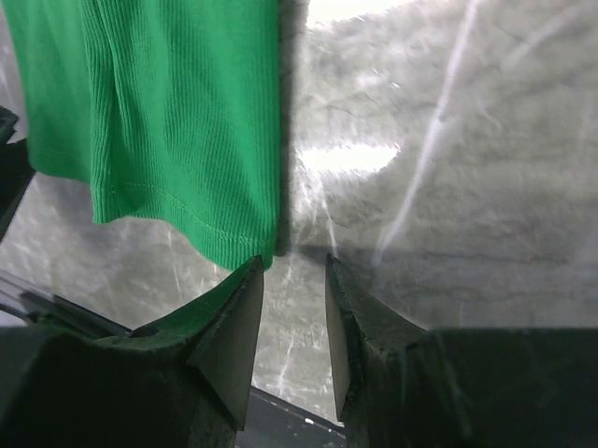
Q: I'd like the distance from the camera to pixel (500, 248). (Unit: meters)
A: 0.111
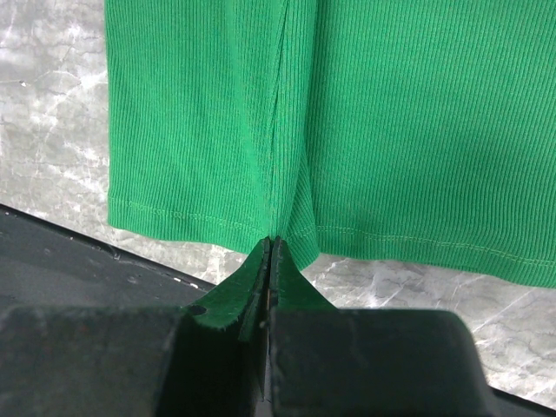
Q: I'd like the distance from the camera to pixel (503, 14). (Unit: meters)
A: 0.131
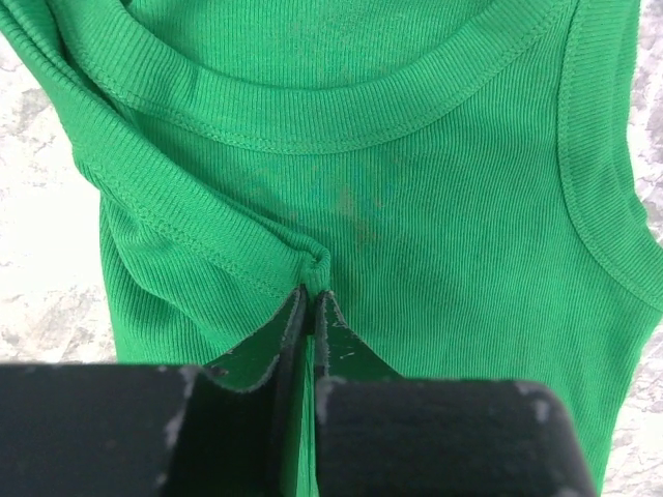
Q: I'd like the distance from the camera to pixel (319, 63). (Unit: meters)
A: 0.151
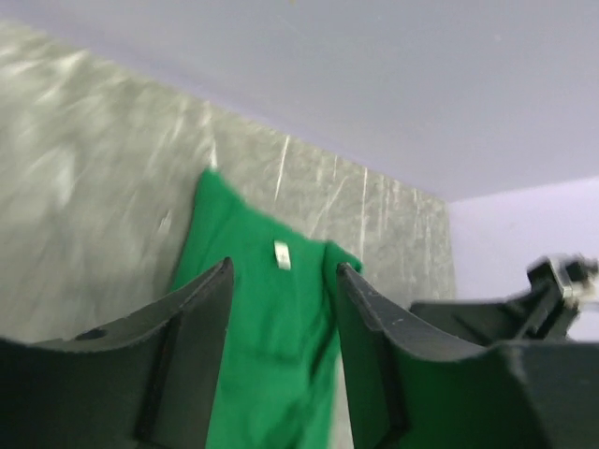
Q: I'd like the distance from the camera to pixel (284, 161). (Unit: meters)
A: 0.330
